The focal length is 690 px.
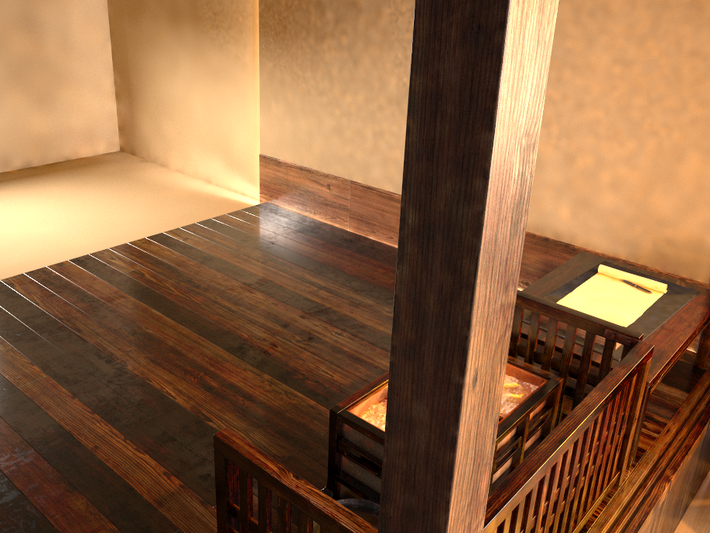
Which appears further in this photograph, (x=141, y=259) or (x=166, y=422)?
(x=141, y=259)

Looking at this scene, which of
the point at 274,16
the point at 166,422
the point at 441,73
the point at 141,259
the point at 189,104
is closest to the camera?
the point at 441,73

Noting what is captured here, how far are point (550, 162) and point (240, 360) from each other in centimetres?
168

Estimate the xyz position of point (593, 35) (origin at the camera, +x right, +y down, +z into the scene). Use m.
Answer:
(1.02, -0.98, 2.89)

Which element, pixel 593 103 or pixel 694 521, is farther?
pixel 593 103

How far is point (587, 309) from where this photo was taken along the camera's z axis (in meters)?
2.57

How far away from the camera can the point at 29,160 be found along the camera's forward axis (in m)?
5.13

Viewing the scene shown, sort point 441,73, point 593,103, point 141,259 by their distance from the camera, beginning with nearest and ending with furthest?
point 441,73 → point 593,103 → point 141,259

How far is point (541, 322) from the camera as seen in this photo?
8.10 ft

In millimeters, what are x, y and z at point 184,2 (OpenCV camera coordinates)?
(-1177, -1819, 4645)

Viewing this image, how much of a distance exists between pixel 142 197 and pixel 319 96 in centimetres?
151

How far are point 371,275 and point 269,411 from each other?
4.13 ft

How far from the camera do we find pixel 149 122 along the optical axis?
530 centimetres

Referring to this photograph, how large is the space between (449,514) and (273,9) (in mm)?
3732

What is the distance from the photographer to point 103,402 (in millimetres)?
2486

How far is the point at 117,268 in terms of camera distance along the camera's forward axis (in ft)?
11.6

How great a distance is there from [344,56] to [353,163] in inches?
23.9

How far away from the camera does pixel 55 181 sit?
4883mm

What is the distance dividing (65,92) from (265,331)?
10.7ft

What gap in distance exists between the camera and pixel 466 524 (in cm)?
94

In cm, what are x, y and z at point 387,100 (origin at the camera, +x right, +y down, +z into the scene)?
(17, -90, 371)

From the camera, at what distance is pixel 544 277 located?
283 centimetres

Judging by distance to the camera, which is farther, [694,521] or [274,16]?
[274,16]
